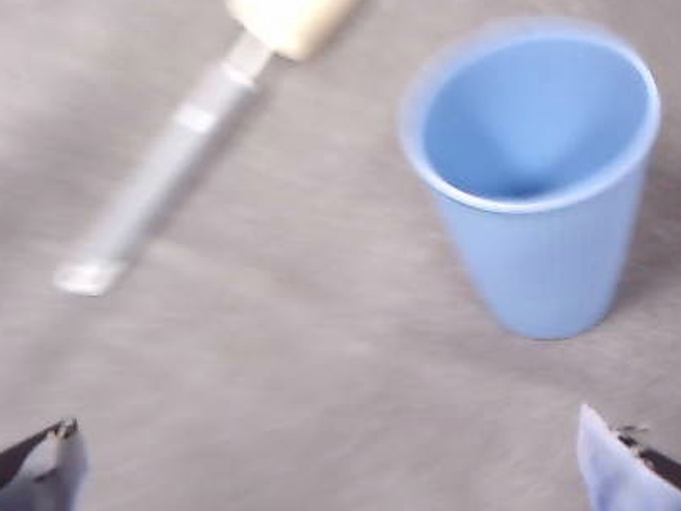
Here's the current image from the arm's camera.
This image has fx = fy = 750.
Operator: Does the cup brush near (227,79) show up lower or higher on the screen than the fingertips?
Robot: higher
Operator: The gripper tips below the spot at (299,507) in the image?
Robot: no
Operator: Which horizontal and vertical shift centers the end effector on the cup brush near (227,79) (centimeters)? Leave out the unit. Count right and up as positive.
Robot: (-7, +3)
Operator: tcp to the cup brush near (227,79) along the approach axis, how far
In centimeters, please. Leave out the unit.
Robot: 37
